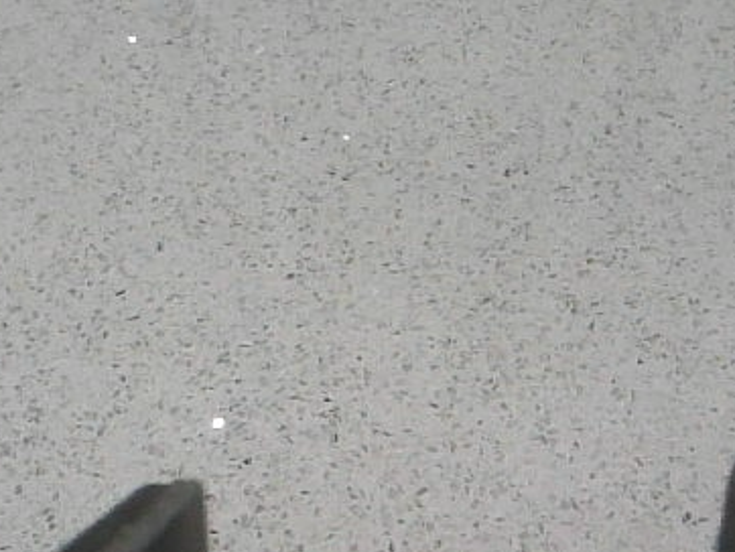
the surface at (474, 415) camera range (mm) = 306
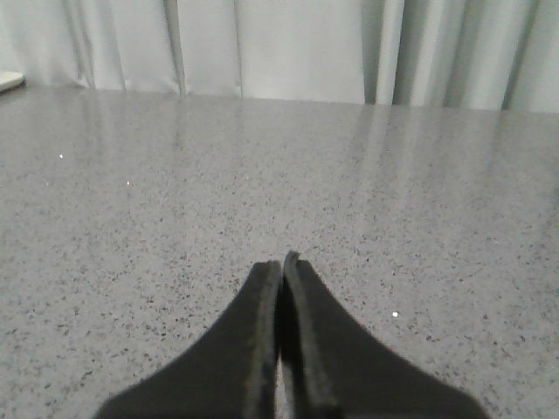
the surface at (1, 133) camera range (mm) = 474
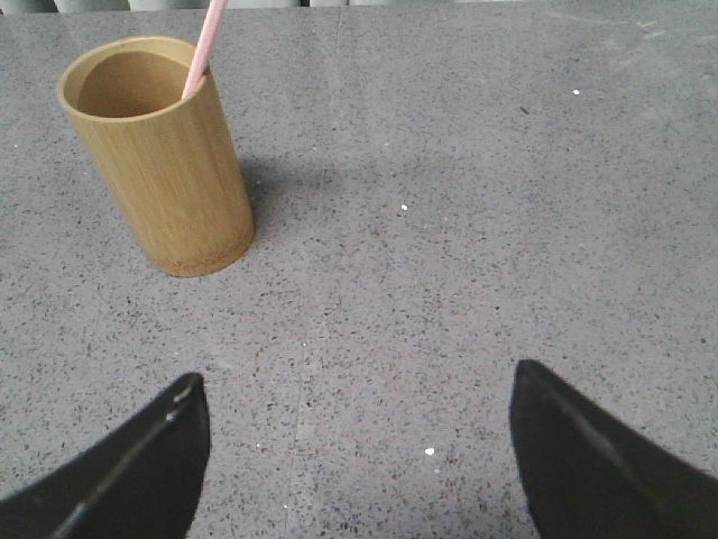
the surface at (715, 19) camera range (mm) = 552
